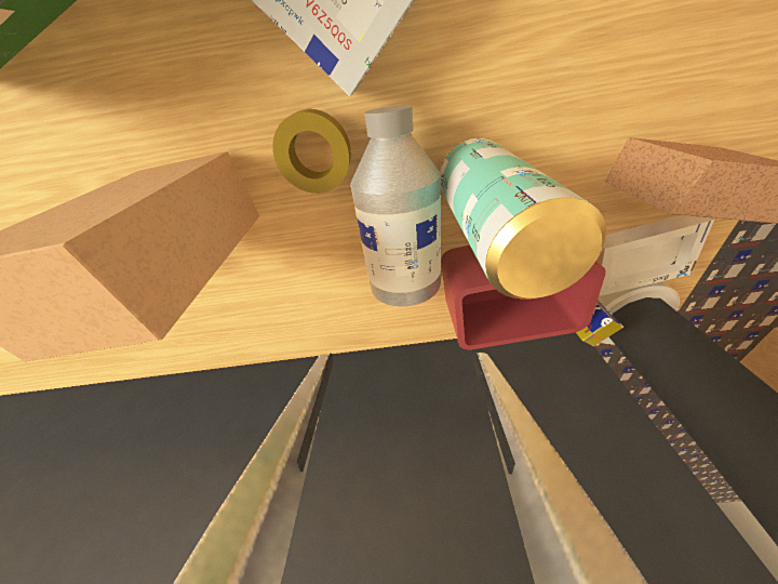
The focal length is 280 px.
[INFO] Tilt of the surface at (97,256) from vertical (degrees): 0
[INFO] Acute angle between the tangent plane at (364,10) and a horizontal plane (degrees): 0
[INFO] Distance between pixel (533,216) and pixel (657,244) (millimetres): 252
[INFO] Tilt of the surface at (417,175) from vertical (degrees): 44
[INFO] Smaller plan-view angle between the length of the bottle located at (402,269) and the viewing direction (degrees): 4
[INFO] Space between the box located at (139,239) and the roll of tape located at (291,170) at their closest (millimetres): 39
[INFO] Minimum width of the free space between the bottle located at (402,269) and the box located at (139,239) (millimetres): 88
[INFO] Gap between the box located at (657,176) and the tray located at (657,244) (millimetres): 25
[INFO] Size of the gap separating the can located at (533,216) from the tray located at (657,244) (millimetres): 118
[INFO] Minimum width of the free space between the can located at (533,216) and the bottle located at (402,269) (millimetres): 4
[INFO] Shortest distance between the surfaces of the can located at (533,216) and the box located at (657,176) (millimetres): 89
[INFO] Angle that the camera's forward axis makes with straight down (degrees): 38
